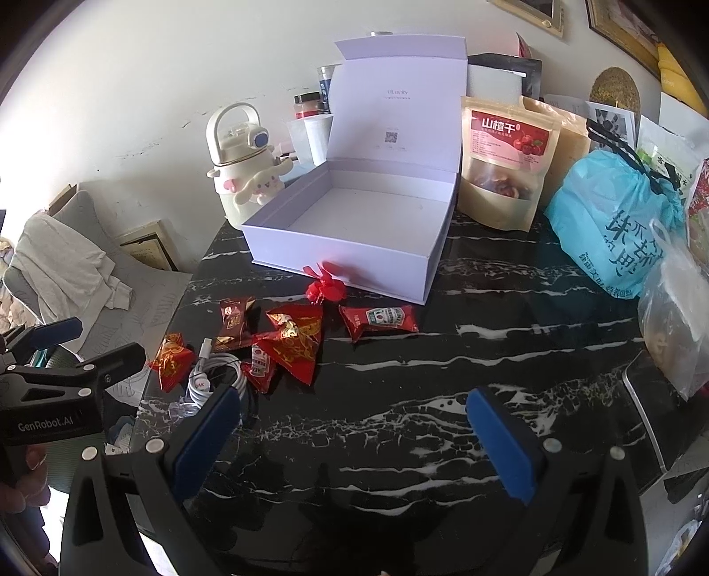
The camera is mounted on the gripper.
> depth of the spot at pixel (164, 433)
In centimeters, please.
Close to 19.0 centimeters.
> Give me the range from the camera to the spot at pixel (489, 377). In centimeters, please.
Roughly 20.4 centimeters.
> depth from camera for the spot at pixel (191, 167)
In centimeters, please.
Estimated at 60.1 centimeters.
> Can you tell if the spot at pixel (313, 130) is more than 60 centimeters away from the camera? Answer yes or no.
no
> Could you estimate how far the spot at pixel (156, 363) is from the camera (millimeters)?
Looks like 206 millimeters.
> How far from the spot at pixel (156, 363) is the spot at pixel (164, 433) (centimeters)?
Roughly 6.7 centimeters in a straight line.
